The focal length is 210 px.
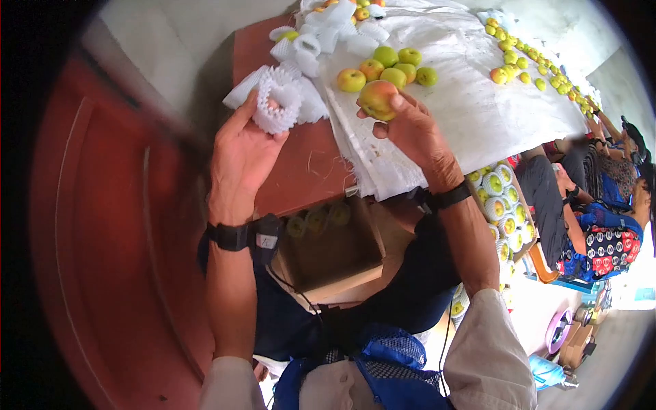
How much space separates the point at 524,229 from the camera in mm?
587

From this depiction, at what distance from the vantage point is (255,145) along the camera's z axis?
0.820 ft

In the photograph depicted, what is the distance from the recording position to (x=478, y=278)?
0.29 m

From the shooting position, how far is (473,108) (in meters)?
0.48

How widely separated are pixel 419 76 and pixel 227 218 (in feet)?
1.75

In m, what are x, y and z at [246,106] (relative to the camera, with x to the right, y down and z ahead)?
(-0.117, -0.122, 0.199)

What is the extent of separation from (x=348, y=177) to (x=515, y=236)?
657mm

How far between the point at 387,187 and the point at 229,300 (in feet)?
1.09

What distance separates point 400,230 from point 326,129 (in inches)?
18.16

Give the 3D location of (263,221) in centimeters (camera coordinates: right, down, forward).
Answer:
(-10.4, 1.1, 24.4)

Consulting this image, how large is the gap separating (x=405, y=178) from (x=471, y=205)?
0.15 m

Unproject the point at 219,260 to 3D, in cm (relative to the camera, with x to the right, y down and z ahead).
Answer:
(-17.3, 6.5, 23.8)

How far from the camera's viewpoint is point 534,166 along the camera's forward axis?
511mm

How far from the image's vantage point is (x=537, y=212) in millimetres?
576

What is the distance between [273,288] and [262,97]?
43.7cm

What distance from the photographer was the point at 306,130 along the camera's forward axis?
1.399ft

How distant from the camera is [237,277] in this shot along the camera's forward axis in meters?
0.25

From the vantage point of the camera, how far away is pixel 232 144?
0.21 metres
